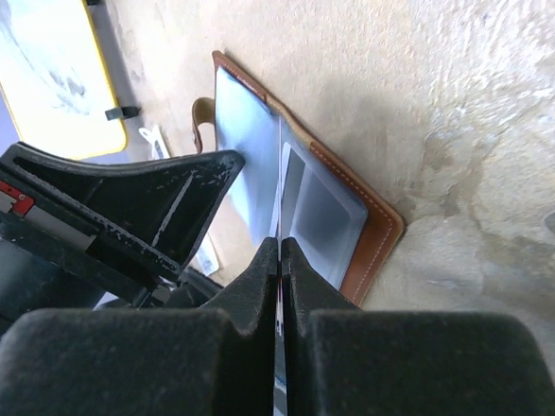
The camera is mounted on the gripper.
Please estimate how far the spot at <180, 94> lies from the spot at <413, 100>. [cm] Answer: 24.8 centimetres.
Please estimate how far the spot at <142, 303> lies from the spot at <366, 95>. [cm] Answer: 13.9 centimetres.
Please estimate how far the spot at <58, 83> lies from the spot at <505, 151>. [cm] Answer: 55.8 centimetres.
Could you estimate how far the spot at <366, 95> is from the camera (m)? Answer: 0.140 metres.
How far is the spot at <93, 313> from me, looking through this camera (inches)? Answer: 1.4 inches.
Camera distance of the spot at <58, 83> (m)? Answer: 0.500 metres.
